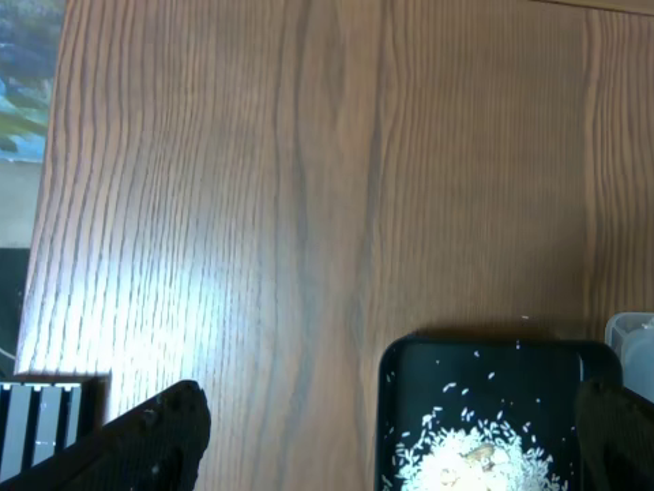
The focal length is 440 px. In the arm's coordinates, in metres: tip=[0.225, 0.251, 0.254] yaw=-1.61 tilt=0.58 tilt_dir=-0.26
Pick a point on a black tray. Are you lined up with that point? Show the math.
Black tray: at (541, 368)
Going straight down, the gripper lands at: (340, 324)
Gap right in the image ≈ 0.168 m
Gap up in the image ≈ -0.037 m
Image right, in the arm's axes = (cos(yaw), sin(yaw)) = (cos(-1.61), sin(-1.61)) = (-0.039, -0.999)
Image up, in the arm's axes = (-sin(yaw), cos(yaw)) = (0.999, -0.039)
Move = gap right × image right + gap up × image up = 0.168 × (-0.039, -0.999) + (-0.037) × (0.999, -0.039) = (-0.044, -0.166) m
Goal = tip + move = (0.225, 0.251) + (-0.044, -0.166) = (0.181, 0.085) m
Length of the move = √((-0.044)² + (-0.166)²) = 0.172 m
Lined up (within 0.02 m)? 0.172 ≥ 0.02, so no
